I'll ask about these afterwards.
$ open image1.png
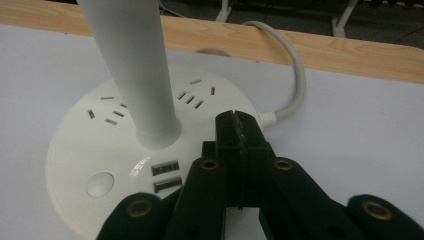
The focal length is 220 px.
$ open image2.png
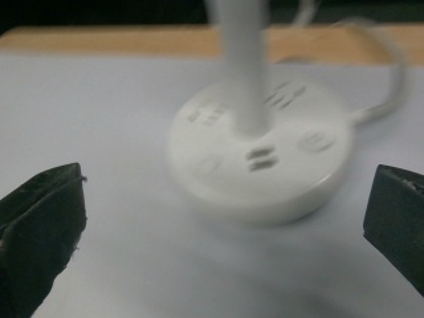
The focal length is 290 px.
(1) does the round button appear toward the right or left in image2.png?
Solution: right
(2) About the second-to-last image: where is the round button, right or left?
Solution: left
